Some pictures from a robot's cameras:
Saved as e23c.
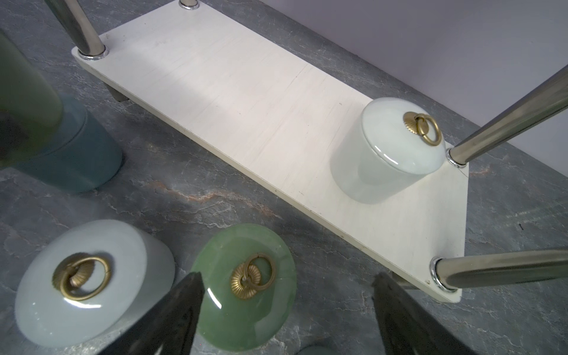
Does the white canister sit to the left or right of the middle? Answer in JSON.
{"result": "left"}
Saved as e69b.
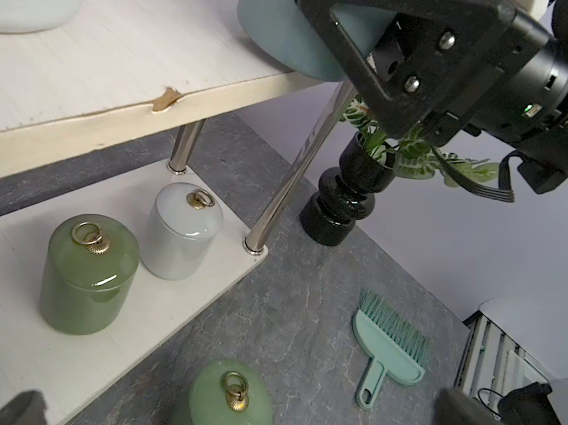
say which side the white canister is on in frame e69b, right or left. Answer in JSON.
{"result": "left"}
